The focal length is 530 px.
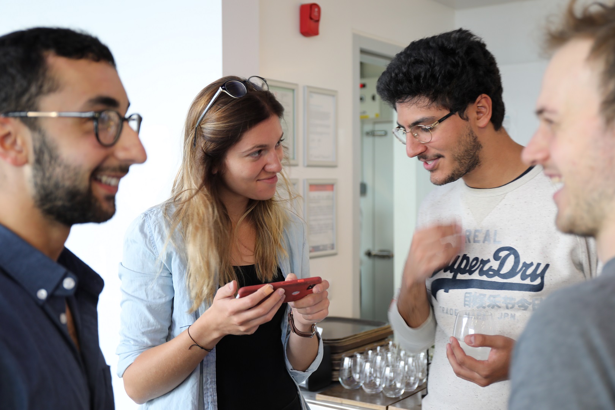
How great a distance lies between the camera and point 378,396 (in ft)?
7.56

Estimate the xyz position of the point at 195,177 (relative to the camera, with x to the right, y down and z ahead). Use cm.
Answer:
(-35, -9, 165)

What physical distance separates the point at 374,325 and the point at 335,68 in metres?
1.64

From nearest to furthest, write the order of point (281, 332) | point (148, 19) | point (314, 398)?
point (281, 332) < point (314, 398) < point (148, 19)

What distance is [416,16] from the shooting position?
423 centimetres

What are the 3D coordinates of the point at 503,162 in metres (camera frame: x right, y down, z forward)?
(0.57, -0.12, 1.54)

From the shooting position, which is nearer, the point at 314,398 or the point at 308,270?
the point at 308,270

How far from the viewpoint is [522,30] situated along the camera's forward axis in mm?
4477

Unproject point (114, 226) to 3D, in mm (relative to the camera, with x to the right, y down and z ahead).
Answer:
(-1097, 120, 2980)

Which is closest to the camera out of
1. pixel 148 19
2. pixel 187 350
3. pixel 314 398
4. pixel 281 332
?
pixel 187 350

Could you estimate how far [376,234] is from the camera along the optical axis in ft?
18.8

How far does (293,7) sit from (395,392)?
85.3 inches

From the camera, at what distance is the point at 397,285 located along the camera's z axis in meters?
5.02

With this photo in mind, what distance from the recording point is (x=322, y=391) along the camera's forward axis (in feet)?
7.81

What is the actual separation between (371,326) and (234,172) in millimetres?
1517

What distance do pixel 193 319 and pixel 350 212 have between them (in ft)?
7.14

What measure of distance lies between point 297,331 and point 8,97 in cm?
105

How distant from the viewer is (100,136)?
0.90 metres

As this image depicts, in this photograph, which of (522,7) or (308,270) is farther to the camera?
(522,7)

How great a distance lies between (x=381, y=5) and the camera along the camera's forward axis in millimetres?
3832

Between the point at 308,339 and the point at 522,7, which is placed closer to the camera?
the point at 308,339

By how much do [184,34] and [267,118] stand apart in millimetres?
1179

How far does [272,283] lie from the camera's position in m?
1.34
